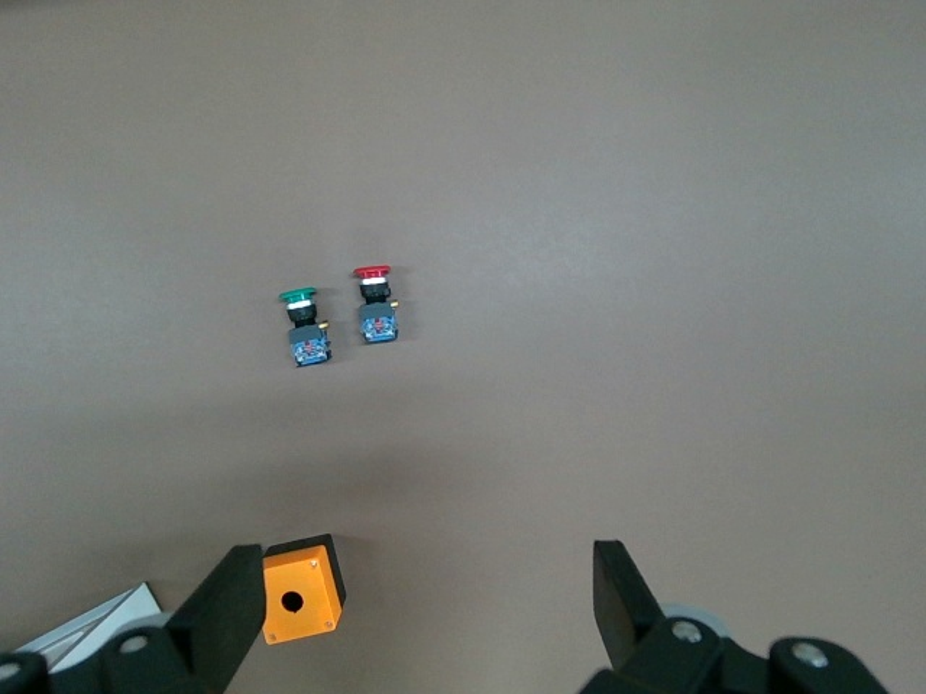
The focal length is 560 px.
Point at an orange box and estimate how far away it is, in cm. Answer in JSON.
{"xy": [304, 586], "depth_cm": 56.4}
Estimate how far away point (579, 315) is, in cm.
60.6
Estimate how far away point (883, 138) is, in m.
0.595
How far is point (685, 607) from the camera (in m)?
0.635
